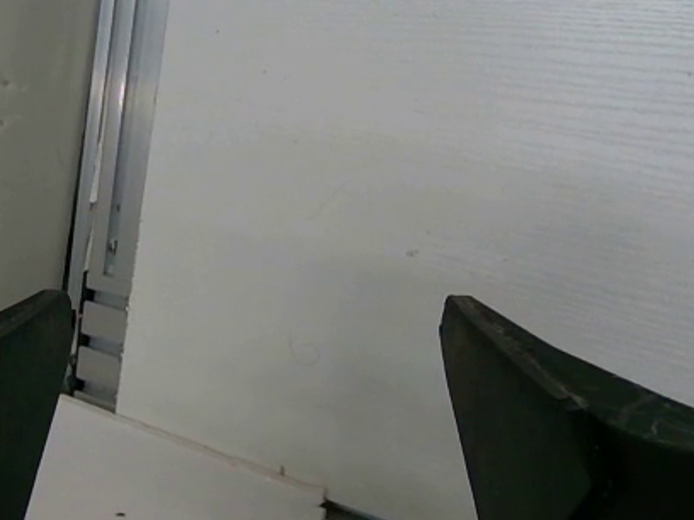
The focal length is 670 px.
the aluminium rail seen at <128, 75> left or right of hand	left
TCP to the aluminium rail seen at <128, 75> along tool axis (mm)	249
